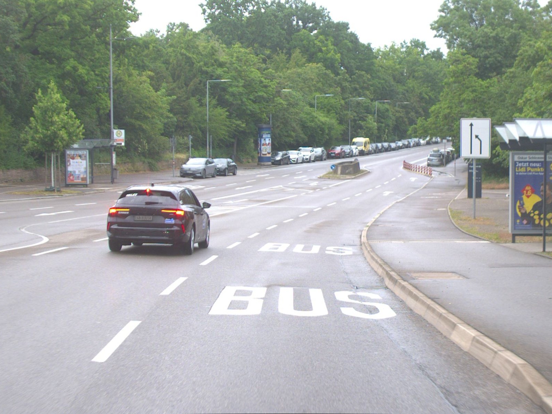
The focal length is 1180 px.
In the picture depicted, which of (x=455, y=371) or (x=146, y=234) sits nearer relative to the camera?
(x=455, y=371)

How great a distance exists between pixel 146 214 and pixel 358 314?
32.3 ft

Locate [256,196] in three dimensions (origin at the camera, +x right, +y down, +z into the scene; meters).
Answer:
(-1.07, -0.59, 66.12)

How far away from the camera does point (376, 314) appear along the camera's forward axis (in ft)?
46.3

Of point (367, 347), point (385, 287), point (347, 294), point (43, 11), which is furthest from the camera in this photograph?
point (43, 11)

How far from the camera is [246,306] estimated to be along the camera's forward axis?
47.8ft

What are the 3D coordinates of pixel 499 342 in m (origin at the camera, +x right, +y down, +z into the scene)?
(1.94, 1.17, 10.27)

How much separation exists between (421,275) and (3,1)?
194ft

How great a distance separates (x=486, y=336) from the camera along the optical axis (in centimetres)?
1065

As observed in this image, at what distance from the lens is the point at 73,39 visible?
77.5m

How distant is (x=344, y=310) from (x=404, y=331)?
6.42 ft

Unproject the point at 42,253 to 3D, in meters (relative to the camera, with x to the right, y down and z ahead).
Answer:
(-4.49, 0.89, 22.77)

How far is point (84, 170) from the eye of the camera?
231 feet

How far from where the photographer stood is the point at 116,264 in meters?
20.5

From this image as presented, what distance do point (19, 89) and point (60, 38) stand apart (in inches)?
282

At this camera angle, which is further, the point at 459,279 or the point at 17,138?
the point at 17,138

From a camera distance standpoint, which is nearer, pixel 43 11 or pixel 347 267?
pixel 347 267

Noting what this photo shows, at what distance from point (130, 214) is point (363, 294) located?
7.60 meters

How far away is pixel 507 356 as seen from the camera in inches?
378

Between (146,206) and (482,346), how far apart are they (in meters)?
13.6

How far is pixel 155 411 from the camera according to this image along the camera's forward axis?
782cm

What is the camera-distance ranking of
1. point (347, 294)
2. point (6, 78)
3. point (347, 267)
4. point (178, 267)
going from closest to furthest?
point (347, 294)
point (178, 267)
point (347, 267)
point (6, 78)

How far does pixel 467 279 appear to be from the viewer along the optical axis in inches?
673
